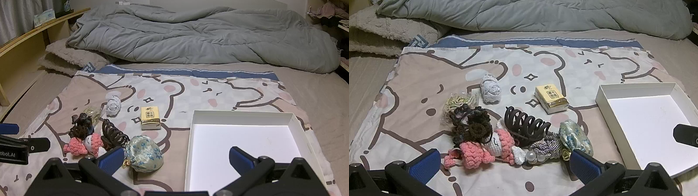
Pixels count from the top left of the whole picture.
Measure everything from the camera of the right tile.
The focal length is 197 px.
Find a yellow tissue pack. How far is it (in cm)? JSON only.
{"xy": [550, 98], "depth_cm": 43.9}
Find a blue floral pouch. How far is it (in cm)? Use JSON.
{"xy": [576, 140], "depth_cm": 31.4}
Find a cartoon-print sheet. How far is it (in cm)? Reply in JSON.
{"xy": [421, 76], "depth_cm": 53.8}
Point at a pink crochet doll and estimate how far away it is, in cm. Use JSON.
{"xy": [479, 151], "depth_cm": 33.8}
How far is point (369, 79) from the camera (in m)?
0.552
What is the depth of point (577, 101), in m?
0.474
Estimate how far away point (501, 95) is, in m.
0.493
